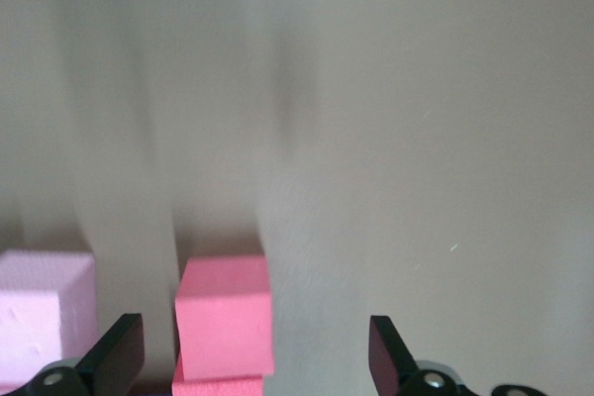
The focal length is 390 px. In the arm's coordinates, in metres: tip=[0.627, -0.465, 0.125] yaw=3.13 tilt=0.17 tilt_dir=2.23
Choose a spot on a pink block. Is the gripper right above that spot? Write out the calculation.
Pink block: pixel (223, 297)
Spot straight below the gripper: (247, 236)
Gap right in the image ≈ -0.017 m
Gap up in the image ≈ -0.013 m
Image right, in the arm's axes = (cos(yaw), sin(yaw)) = (cos(3.13), sin(3.13)) = (-1.000, 0.012)
Image up, in the arm's axes = (-sin(yaw), cos(yaw)) = (-0.012, -1.000)
Move = gap right × image right + gap up × image up = -0.017 × (-1.000, 0.012) + (-0.013) × (-0.012, -1.000) = (0.017, 0.013) m
Goal = tip + move = (0.627, -0.465) + (0.017, 0.013) = (0.644, -0.452) m
Distance to move = √(0.017² + 0.013²) = 0.021 m
Lined up (within 0.02 m)? 0.021 ≥ 0.02, so no
